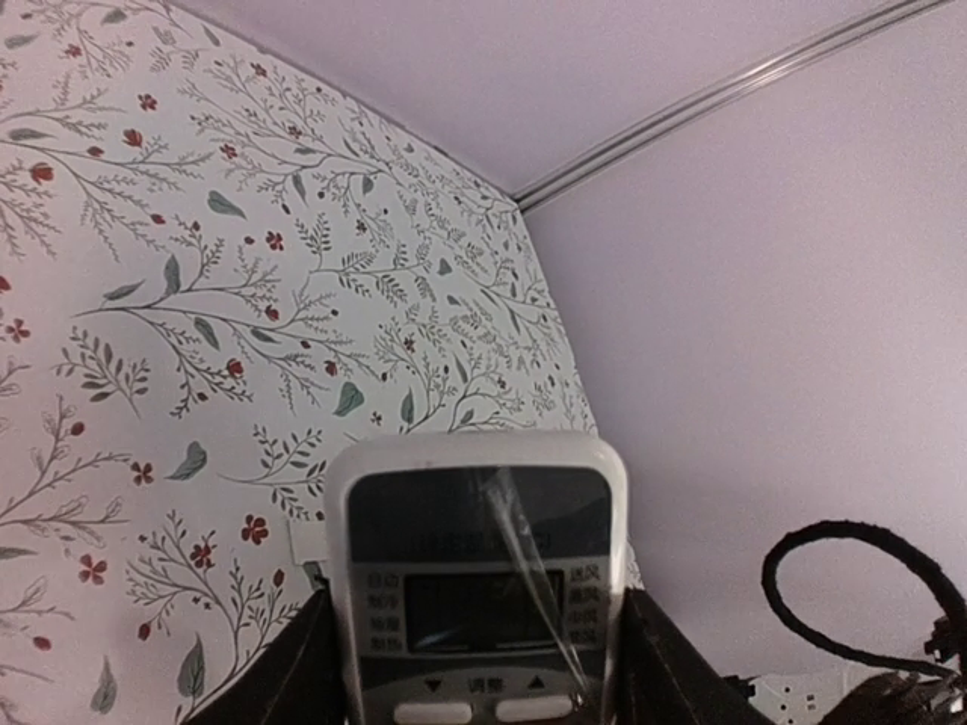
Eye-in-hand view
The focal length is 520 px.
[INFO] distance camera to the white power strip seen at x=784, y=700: 359 mm
